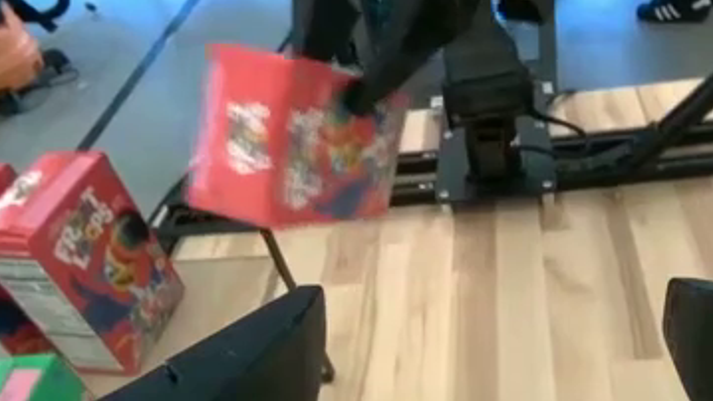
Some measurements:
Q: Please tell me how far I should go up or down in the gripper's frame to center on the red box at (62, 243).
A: down: 3.1 inches
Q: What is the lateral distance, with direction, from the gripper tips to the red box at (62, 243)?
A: left: 8.1 inches
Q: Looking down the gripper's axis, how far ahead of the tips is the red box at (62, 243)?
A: 8.2 inches
